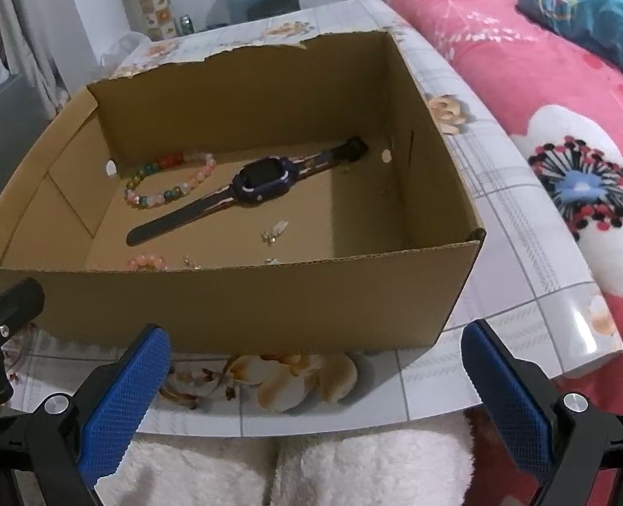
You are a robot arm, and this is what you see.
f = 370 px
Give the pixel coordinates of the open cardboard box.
column 247, row 300
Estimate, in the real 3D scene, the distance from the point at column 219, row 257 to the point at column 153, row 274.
Approximately 13.4 cm
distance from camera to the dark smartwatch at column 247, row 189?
Approximately 29.0 cm
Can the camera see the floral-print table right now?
Yes
